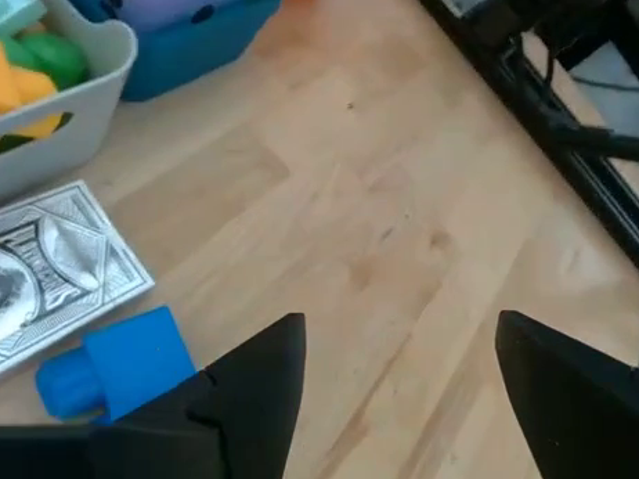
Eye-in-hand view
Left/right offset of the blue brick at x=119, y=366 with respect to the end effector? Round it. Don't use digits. Left by five inches
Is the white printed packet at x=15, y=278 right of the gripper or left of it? Left
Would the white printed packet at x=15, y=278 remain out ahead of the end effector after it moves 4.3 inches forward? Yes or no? No
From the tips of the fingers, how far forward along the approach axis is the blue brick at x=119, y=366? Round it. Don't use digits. Three inches
